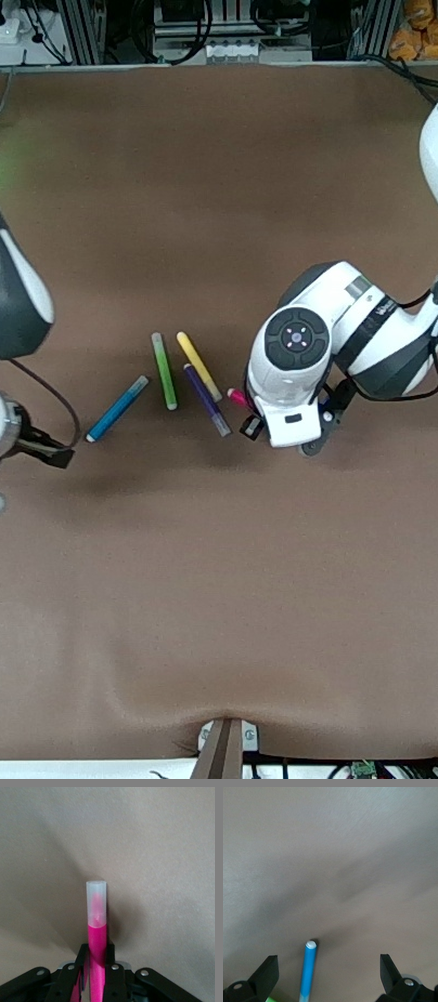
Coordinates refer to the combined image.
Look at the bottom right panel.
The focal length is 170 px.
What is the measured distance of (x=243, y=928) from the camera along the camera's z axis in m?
0.261

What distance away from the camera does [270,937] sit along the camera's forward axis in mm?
265

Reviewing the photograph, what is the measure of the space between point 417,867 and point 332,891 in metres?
0.122

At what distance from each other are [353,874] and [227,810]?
174 mm

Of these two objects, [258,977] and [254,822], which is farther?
[254,822]

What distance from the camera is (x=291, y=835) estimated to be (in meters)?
0.222

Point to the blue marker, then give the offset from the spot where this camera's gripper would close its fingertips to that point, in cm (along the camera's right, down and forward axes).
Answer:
(308, 970), offset (-3.3, 5.6, 10.1)

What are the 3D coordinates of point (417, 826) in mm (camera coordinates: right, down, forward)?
(112, -88, 216)

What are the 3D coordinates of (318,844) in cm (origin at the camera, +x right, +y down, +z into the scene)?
(-1.5, -6.4, 22.5)

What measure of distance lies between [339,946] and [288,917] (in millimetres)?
90

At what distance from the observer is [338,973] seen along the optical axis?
285mm

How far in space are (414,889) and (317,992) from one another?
9.15 inches

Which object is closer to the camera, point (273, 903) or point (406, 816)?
point (406, 816)

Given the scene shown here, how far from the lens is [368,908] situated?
25.0 cm

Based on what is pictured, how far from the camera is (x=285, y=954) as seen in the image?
0.274 m

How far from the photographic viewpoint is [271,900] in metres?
0.248

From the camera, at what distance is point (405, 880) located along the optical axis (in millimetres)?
237
